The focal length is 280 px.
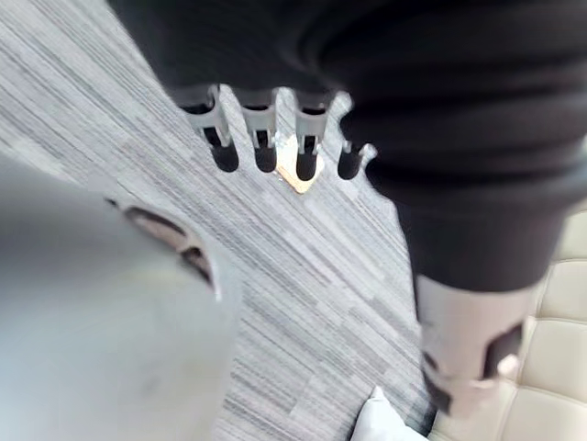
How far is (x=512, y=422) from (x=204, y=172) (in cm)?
89.1

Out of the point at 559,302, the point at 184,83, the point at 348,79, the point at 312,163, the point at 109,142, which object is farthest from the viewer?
the point at 559,302

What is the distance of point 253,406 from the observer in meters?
0.567

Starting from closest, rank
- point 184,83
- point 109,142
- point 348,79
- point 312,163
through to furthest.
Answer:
point 348,79
point 184,83
point 312,163
point 109,142

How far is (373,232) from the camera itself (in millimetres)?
735

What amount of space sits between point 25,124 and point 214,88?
22.02 inches

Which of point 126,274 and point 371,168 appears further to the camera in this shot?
point 126,274

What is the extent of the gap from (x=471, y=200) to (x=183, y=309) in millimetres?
148

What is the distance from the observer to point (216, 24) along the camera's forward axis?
6.2 cm

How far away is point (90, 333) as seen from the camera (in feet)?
0.355

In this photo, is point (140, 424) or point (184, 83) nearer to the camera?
point (184, 83)

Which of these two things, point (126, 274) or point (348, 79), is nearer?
point (348, 79)

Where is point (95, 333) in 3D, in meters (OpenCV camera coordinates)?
(-0.081, 0.041, 0.110)

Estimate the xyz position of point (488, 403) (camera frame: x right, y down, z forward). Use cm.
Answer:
(47.7, 44.2, 70.6)

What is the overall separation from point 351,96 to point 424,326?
6.3 centimetres

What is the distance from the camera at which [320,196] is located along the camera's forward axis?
0.683 m

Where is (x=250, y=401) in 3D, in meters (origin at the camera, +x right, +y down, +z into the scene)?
(-0.102, 0.349, 0.566)

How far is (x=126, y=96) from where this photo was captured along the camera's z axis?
20.33 inches

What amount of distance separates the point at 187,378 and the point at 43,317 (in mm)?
78

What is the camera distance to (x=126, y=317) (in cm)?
11.9

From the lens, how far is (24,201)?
0.452 ft

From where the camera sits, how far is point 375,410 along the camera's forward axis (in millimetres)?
686

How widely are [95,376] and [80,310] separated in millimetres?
26
